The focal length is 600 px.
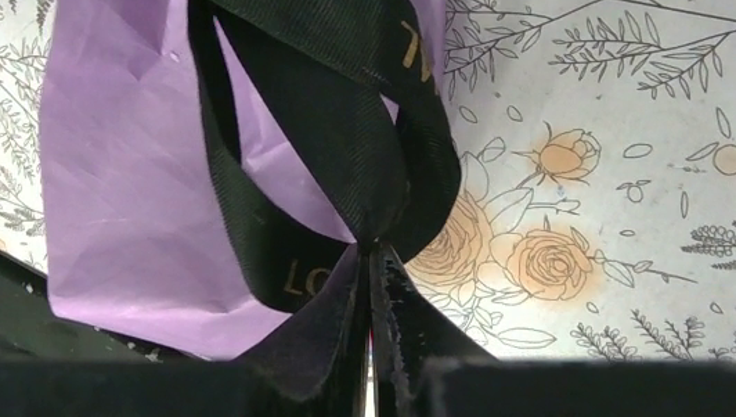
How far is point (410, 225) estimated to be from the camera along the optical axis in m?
0.160

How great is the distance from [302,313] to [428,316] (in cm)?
2.1

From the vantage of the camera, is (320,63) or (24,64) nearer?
(320,63)

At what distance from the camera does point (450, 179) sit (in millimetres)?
159

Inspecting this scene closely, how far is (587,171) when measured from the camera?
192 millimetres

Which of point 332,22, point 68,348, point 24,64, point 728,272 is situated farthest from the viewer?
point 68,348

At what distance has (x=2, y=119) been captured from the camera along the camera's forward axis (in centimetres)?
29.6

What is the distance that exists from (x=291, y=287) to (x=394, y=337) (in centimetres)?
7.3

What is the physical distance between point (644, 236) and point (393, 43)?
109 mm

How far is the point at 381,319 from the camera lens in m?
0.098

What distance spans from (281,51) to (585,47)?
0.313 feet

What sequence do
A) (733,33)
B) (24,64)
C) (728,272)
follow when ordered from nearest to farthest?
(733,33)
(728,272)
(24,64)

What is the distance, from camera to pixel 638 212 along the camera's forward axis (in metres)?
0.190

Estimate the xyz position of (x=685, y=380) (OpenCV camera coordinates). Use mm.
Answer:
(18, 10, 34)

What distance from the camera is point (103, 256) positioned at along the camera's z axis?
7.30 inches

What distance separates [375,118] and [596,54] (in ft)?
0.271

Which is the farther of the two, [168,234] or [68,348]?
[68,348]

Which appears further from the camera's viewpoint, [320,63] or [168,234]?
[168,234]

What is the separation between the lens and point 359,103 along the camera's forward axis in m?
0.140

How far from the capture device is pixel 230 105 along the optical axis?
0.478 ft

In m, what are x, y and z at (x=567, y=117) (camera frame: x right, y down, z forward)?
(0.064, -0.029, 0.189)

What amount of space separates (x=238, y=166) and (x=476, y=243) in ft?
0.336

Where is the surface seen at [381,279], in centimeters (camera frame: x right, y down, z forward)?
(0.3, 1.4, 11.8)
